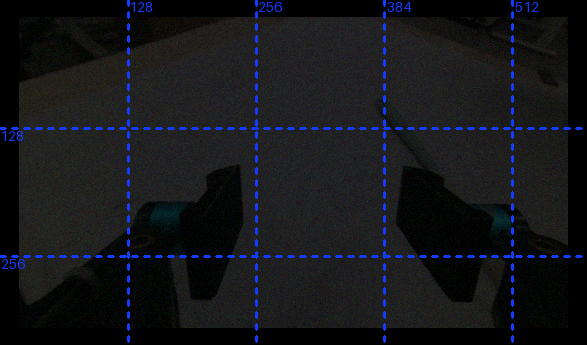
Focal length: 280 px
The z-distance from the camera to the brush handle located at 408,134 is twenty-six centimetres.
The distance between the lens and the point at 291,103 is twenty-eight centimetres.
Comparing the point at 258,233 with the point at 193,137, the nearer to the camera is the point at 258,233.
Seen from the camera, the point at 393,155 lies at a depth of twenty-five centimetres.
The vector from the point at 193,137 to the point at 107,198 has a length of eight centimetres.
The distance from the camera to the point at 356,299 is sixteen centimetres.
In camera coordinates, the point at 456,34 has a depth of two hundred thirty-five centimetres.
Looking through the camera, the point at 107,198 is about eighteen centimetres away.
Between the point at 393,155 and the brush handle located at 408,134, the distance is three centimetres.
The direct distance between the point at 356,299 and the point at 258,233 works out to seven centimetres.
